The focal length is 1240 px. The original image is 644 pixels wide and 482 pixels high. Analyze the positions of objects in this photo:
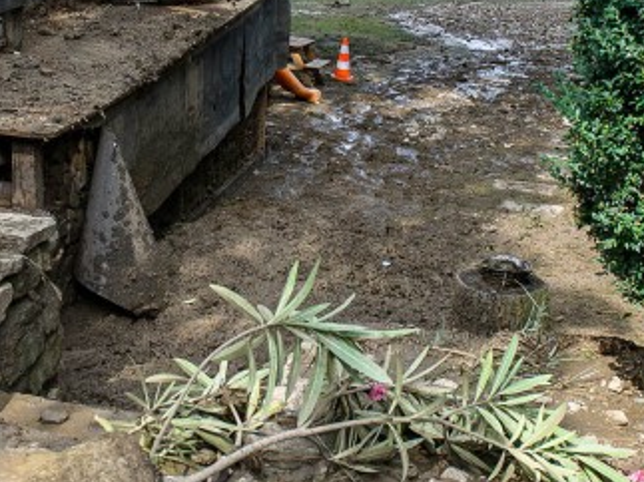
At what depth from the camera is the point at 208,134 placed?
328 inches

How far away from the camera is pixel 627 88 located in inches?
187

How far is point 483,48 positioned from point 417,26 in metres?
2.21

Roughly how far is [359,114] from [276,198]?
3.33 metres

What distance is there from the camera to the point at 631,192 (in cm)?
477

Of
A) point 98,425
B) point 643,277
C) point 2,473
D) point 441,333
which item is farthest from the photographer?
point 441,333

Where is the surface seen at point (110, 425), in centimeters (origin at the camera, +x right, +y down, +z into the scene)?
(-68, 59, 401)

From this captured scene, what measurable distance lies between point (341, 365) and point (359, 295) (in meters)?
2.90

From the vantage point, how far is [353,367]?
4.02 meters

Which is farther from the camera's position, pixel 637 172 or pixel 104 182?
pixel 104 182

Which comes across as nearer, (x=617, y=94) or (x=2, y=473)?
(x=2, y=473)

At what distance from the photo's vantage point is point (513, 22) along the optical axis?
19527 millimetres

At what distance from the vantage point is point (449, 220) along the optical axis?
9084 mm

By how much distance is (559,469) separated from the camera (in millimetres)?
4141

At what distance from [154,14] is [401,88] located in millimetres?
5916

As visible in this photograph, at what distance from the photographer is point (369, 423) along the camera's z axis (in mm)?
4113

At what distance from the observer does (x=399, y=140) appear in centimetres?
1153

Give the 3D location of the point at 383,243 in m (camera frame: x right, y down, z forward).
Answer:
(0.41, 0.01, 8.30)

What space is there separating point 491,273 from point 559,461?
243 cm

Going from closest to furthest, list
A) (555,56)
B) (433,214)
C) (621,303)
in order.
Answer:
(621,303) < (433,214) < (555,56)

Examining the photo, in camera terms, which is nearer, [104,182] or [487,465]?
[487,465]

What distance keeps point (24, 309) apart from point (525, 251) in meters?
4.52

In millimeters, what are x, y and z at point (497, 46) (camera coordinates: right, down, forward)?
(2399, -2673, 17041)
